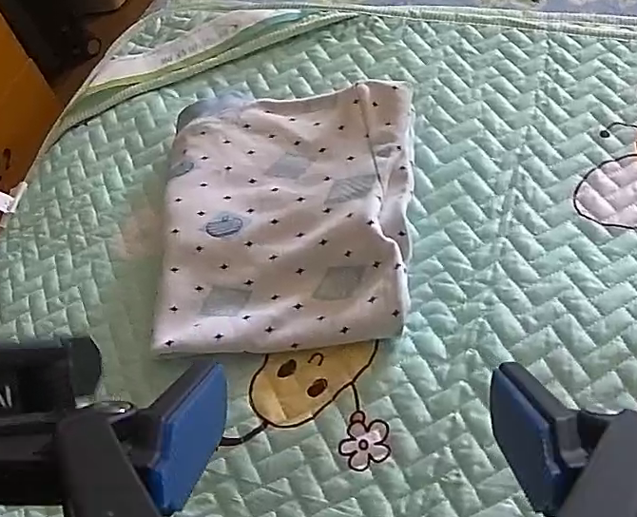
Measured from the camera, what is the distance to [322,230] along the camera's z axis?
466 mm

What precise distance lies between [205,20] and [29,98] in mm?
771

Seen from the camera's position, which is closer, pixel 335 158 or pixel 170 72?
pixel 335 158

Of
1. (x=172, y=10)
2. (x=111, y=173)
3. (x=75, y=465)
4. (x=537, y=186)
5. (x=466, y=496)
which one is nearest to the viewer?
(x=75, y=465)

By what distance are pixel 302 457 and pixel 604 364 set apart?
186mm

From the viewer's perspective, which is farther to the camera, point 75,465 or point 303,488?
point 303,488

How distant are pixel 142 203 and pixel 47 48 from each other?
1131 millimetres

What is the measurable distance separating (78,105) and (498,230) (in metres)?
0.413

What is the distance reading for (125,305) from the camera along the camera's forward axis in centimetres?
50.3

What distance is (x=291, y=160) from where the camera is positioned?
1.668 feet

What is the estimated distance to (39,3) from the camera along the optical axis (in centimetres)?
142.1

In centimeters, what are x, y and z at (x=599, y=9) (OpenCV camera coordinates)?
(25.2, -22.2, 57.4)

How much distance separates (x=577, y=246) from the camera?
1.448 feet

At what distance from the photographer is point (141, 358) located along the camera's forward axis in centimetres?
47.3

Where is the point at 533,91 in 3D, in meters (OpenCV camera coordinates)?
(0.170, -0.131, 0.531)

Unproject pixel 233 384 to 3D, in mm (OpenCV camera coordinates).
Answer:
(-54, 80, 446)

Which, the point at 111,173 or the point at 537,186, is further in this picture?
the point at 111,173

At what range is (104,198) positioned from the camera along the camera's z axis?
0.570 metres

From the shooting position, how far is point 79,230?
55.7cm

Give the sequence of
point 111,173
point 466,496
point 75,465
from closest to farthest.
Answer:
point 75,465 → point 466,496 → point 111,173

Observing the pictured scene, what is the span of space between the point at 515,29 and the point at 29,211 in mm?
455

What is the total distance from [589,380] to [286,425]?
18.2 cm

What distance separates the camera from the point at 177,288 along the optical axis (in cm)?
46.9
